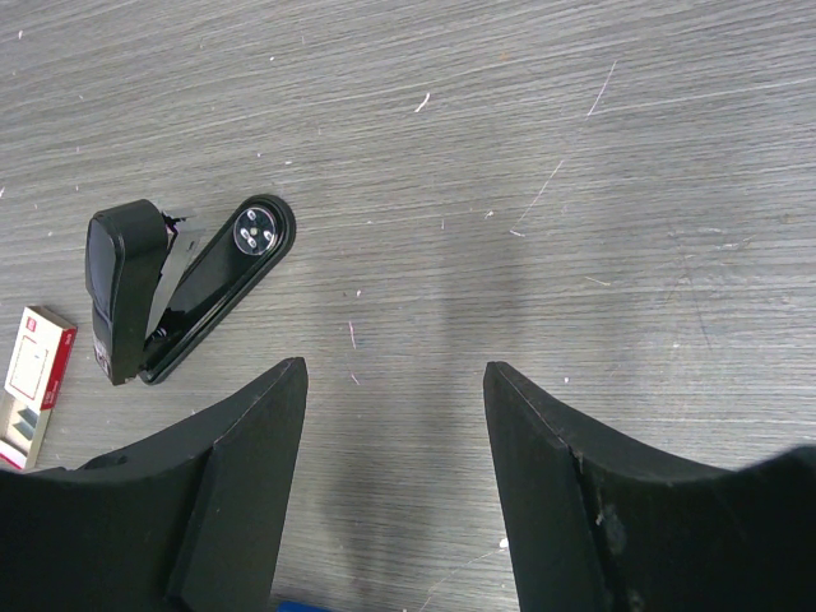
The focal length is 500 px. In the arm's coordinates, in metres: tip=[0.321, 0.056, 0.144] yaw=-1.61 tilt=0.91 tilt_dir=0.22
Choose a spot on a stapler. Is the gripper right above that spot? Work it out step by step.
Stapler: pixel (160, 302)
Going straight down, the gripper lands at: (471, 342)
Offset right in the image ≈ -0.165 m
Offset up in the image ≈ 0.022 m
Image right, in the arm's axes = (cos(yaw), sin(yaw)) = (cos(-1.61), sin(-1.61)) = (-0.039, -0.999)
Image up, in the arm's axes = (-sin(yaw), cos(yaw)) = (0.999, -0.039)
Move = offset right × image right + offset up × image up = -0.165 × (-0.039, -0.999) + 0.022 × (0.999, -0.039) = (0.028, 0.164) m
New position = tip + move = (0.321, 0.056) + (0.028, 0.164) = (0.349, 0.220) m
Distance to move = √(0.028² + 0.164²) = 0.166 m
Lined up (within 0.02 m)? 0.166 ≥ 0.02, so no
